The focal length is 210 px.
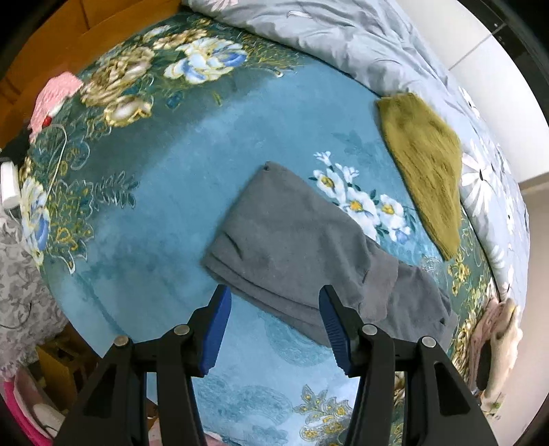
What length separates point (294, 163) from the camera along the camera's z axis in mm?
314

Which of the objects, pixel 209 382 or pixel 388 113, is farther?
pixel 388 113

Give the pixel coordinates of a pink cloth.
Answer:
(56, 96)

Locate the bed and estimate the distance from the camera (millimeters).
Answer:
[154, 213], 263 millimeters

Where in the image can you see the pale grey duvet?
(342,38)

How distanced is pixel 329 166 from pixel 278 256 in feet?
0.557

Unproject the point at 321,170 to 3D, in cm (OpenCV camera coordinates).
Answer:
(7.8, -10.2, 31.9)

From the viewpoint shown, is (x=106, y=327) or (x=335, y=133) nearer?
(x=106, y=327)

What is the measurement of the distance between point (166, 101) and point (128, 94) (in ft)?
0.366

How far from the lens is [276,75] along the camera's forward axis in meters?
0.340

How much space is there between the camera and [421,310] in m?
0.296

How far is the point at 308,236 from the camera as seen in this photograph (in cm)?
28.4

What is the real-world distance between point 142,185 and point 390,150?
1.483ft

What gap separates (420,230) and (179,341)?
417mm

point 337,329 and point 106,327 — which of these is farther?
point 106,327

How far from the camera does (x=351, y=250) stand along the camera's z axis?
29.1 centimetres

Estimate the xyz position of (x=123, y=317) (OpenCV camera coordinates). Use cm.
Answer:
(-21.3, 11.9, 22.5)

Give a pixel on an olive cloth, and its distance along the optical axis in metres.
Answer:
(425, 178), 0.341 metres

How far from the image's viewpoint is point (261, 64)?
34.2 centimetres

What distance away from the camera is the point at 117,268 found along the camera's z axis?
0.778 ft

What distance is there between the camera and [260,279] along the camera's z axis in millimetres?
267

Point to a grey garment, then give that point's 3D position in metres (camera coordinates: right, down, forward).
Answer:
[291, 247], at (0.025, 0.018, 0.278)
